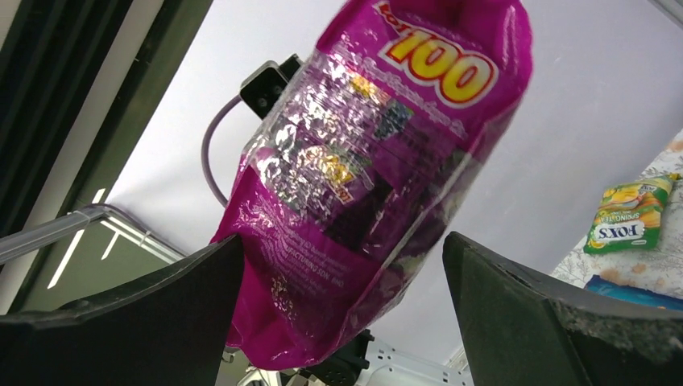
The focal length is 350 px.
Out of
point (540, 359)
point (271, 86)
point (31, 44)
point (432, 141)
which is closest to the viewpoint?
point (540, 359)

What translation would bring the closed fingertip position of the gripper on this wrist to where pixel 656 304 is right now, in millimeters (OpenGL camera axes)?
(455, -139, -353)

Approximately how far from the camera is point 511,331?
0.289 feet

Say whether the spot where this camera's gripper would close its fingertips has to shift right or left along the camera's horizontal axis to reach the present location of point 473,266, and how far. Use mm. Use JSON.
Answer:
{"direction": "right", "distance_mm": 43}

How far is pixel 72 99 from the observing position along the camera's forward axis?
214.9 cm

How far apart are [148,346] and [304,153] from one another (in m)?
0.073

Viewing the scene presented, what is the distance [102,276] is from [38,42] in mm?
1375

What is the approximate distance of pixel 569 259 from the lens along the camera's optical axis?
741 millimetres

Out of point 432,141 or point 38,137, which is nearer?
point 432,141

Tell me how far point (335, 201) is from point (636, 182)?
79.7cm

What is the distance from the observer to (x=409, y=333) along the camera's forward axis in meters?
0.870

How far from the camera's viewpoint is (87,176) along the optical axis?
8.132ft

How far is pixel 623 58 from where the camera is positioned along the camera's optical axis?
0.698 meters

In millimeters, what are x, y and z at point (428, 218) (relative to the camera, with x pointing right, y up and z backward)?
(30, -8, -123)

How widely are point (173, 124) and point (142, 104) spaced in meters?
1.931

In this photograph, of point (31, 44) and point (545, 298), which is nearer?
point (545, 298)

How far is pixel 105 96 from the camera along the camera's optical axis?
7.431ft

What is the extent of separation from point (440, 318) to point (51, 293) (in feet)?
8.542

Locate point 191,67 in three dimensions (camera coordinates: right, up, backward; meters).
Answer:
(-0.323, 0.273, -0.727)

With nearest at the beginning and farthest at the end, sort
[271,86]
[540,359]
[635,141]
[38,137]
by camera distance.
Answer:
[540,359], [271,86], [635,141], [38,137]

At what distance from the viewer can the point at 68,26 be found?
6.091 feet

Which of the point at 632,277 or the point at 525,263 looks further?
the point at 525,263

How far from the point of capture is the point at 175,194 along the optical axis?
2.606 ft

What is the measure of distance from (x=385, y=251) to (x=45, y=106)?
2672 mm

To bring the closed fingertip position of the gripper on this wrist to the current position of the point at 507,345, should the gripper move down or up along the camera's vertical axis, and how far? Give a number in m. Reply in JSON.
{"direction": "down", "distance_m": 0.021}

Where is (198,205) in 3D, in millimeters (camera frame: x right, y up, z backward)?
(-337, -19, -800)

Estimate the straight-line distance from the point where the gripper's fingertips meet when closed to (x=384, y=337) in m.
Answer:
0.806
